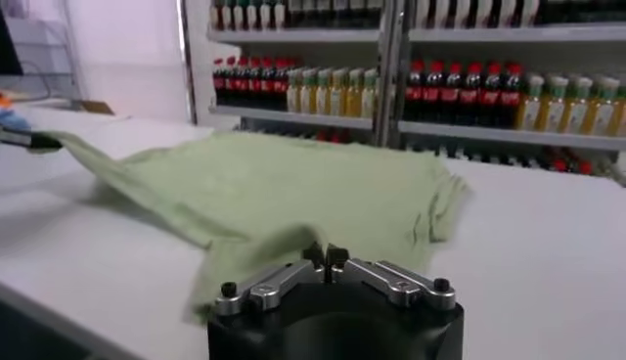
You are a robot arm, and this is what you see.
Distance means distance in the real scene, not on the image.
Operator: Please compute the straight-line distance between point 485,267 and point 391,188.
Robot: 20.3 cm
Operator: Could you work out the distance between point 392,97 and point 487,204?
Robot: 89.1 cm
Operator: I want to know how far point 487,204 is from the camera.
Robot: 44.9 cm
